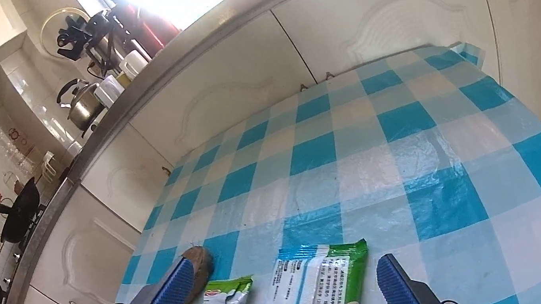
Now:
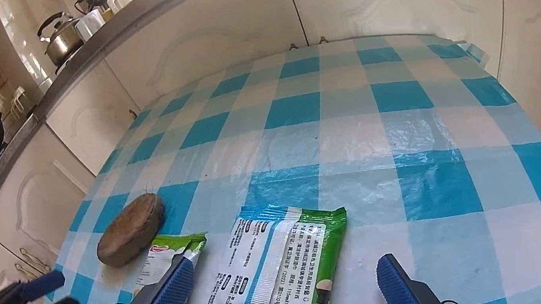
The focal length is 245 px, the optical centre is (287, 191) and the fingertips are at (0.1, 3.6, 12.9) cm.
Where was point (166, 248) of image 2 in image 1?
[219, 292]
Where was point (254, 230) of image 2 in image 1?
[291, 268]
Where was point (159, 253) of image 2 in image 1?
[213, 297]
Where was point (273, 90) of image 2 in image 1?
[292, 135]
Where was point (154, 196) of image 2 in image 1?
[201, 248]
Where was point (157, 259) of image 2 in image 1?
[212, 301]
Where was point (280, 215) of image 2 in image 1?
[312, 253]
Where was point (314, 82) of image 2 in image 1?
[327, 121]
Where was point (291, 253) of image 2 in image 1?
[322, 284]
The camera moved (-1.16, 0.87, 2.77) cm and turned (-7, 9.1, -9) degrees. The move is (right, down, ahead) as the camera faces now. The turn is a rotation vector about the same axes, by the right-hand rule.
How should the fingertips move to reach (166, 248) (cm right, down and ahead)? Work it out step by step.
Same point in image 1: (219, 292)
Lens distortion: too large to triangulate
Estimated depth ≈ 15.7 cm
Right of the camera ≈ -8.7 cm
Down from the camera ≈ 4.1 cm
Offset = (right, down, depth) - fingertips = (-8.7, 4.1, 15.7) - (0.1, 3.6, 12.9) = (-8.8, 0.5, 2.8) cm
Between the fingers? no
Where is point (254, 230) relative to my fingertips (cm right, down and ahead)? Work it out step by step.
Same point in image 1: (291, 268)
Lens distortion: small
With the camera's turn undone = (291, 268) rotated by (7, -9.1, 9) degrees = (243, 234)
Disparity in x = 243 - 254 = -11 px
Pixels from centre = 243 - 287 = -44 px
Depth = (focal length · move right - pixels from centre · move ahead) / disparity = (245 · (-1.16) - (-44) · 2.77) / (-11) = (-284.2 - (-121.88)) / (-11) = -162.32 / (-11) = 14.8 cm
Right of the camera = (x - centre x) · depth / focal length = (254 - 287) · 14.8 / 245 = -2.0 cm
Down from the camera = (y - centre y) · depth / focal length = (230 - 191) · 14.8 / 245 = 2.4 cm
Offset = (right, down, depth) - fingertips = (-2.0, 2.4, 14.8) - (0.1, 3.6, 12.9) = (-2.1, -1.2, 1.9) cm
Between the fingers? no
